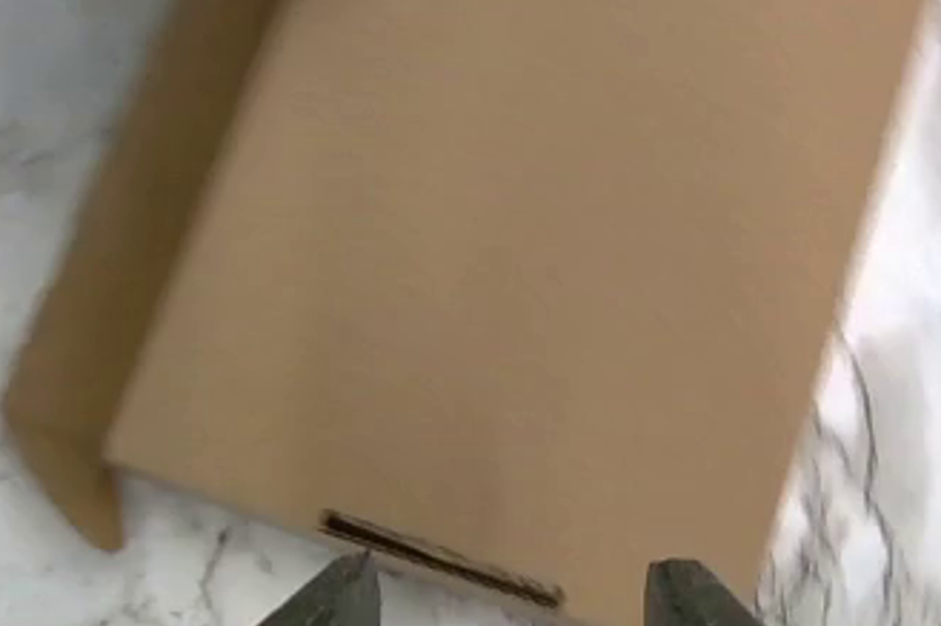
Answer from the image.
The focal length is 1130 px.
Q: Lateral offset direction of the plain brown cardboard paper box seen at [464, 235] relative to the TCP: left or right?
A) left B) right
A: A
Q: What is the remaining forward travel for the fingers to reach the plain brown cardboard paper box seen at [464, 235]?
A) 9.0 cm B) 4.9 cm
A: A
